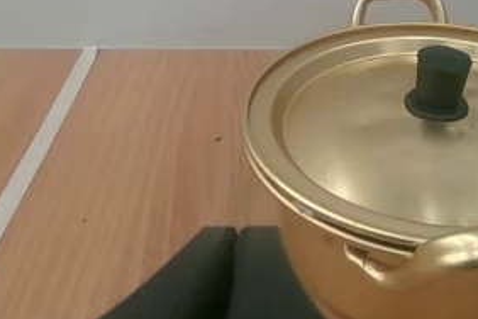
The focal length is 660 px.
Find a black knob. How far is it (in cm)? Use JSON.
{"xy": [434, 100], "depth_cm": 27.9}
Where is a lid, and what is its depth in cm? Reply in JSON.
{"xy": [409, 134], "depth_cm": 27.2}
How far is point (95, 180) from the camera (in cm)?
36.3
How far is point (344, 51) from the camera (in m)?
0.341
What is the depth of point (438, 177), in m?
0.253
